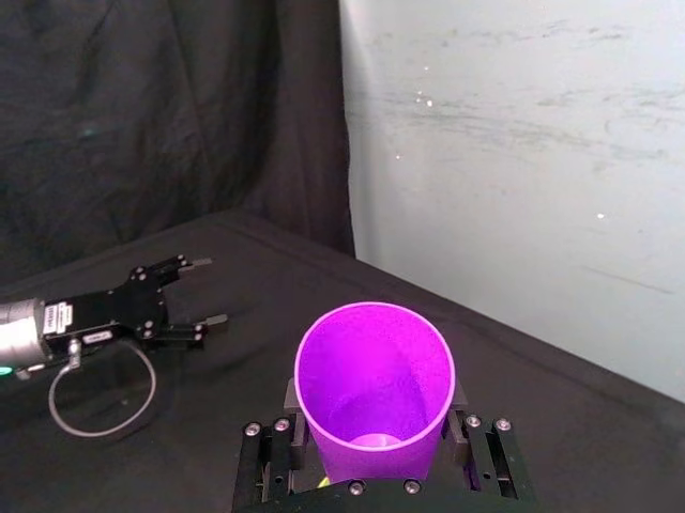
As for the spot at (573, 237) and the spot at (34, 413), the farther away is the spot at (573, 237).
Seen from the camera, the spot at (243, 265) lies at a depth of 26.2 in.
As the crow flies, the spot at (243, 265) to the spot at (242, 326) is 6.4 in.
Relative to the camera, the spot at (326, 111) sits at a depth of 32.2 in.
